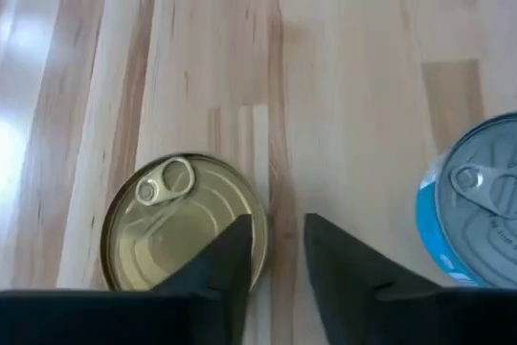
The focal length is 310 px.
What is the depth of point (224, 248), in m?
0.076
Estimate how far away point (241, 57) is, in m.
0.210
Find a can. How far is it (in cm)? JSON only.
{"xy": [187, 195], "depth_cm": 18.7}
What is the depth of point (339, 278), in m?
0.074
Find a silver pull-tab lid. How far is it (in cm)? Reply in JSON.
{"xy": [474, 177], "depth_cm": 13.6}
